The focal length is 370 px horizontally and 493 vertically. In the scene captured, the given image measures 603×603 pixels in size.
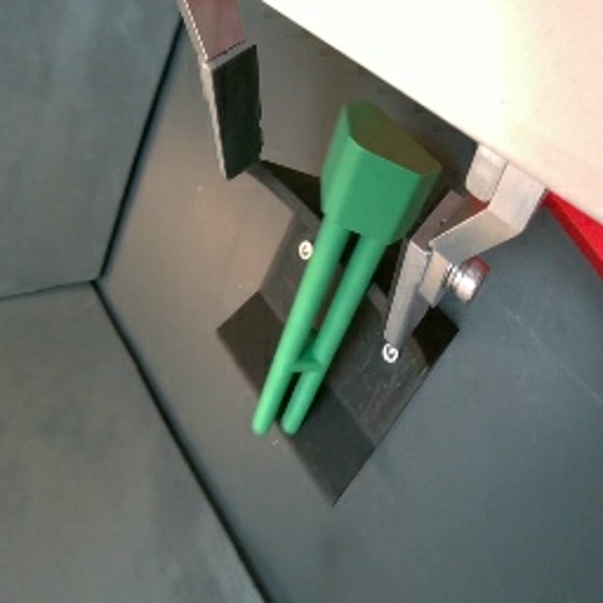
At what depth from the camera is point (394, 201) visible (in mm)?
137

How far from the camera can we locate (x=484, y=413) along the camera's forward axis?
0.682 feet

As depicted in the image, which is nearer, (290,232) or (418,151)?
(418,151)

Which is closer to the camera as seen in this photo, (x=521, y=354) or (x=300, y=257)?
(x=521, y=354)

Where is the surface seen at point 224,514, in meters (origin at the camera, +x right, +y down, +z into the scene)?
(-0.062, 0.143, 0.327)

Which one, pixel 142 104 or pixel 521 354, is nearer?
pixel 521 354

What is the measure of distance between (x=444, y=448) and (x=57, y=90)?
373 millimetres

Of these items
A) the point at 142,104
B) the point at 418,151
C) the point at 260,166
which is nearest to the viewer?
the point at 418,151

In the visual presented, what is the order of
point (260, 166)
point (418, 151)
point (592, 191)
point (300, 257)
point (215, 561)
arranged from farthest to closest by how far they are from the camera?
1. point (215, 561)
2. point (300, 257)
3. point (260, 166)
4. point (418, 151)
5. point (592, 191)

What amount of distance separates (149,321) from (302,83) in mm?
225

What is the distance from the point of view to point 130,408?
0.35 meters

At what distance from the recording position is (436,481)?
22.5cm

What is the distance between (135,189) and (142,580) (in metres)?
0.26

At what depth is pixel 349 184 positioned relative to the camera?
0.441 feet

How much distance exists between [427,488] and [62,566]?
0.983 ft

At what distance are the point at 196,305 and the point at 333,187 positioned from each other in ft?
0.71

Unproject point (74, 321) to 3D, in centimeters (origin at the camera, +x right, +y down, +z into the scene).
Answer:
(-23.5, 1.6, 38.9)

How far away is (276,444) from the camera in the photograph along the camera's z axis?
0.29m

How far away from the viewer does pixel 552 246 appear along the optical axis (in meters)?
0.18

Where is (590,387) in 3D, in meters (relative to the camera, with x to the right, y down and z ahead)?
(0.147, 0.032, 0.181)

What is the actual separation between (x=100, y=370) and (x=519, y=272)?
36.6 cm

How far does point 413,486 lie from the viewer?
23.3 centimetres

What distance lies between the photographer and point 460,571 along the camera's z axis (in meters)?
0.22
